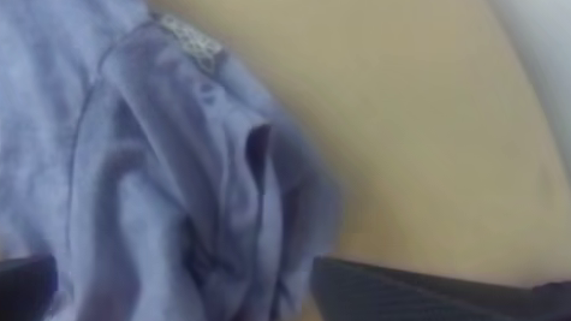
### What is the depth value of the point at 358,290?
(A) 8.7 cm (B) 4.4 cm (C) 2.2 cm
(A)

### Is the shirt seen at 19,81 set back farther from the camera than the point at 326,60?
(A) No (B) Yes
(A)

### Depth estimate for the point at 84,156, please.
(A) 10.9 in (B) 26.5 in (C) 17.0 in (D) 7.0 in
(D)

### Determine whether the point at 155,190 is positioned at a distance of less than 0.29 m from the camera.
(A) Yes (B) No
(A)

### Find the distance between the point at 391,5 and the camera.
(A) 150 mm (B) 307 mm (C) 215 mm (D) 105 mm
(B)

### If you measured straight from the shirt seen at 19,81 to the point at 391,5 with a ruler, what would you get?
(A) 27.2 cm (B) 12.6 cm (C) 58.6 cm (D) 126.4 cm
(A)

